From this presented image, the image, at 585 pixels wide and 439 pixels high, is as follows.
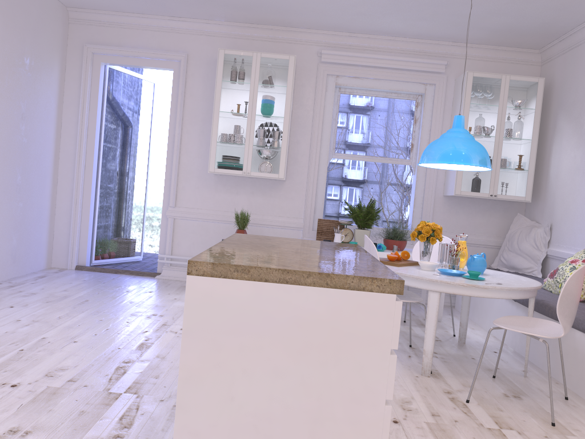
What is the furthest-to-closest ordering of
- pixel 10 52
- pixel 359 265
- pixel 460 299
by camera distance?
1. pixel 460 299
2. pixel 10 52
3. pixel 359 265

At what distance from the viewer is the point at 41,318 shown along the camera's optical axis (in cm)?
375

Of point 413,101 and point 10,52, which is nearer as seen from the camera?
point 10,52

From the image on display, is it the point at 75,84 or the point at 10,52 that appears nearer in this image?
the point at 10,52

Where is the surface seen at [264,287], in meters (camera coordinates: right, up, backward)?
(-0.08, -0.20, -1.52)

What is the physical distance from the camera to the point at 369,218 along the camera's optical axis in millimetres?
5206

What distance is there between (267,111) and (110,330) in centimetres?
279

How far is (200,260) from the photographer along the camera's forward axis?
5.02 feet

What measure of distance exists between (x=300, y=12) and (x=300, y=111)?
106cm

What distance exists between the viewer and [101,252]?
6202 mm

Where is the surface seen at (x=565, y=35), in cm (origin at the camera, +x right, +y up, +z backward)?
(273, 184, -506)

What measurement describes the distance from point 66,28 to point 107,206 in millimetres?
2066

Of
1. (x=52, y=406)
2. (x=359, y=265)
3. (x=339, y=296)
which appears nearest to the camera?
(x=339, y=296)

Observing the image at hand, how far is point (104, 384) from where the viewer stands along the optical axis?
263cm

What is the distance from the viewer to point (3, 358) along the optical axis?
113 inches

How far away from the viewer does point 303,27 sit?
5.58 metres

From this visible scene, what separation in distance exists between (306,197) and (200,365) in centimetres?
430

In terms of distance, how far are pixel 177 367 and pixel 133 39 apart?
4.14 metres

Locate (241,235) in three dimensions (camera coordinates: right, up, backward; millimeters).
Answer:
(-255, -82, -2554)

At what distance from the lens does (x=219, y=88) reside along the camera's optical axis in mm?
5337

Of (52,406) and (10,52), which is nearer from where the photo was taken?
(52,406)

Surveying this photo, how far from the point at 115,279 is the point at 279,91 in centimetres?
268

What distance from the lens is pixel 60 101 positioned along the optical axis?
18.7ft
